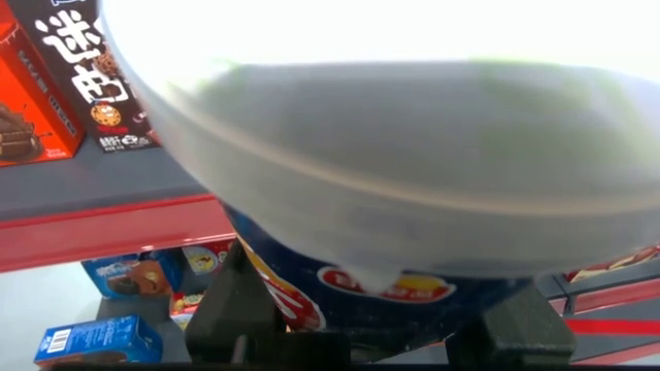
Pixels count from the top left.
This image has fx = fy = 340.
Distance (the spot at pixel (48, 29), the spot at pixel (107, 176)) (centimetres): 10.9
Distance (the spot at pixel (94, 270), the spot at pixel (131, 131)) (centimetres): 41.8
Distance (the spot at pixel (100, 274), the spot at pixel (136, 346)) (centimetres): 15.9
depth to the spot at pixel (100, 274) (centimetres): 57.7
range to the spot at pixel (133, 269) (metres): 0.568
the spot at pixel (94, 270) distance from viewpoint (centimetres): 57.5
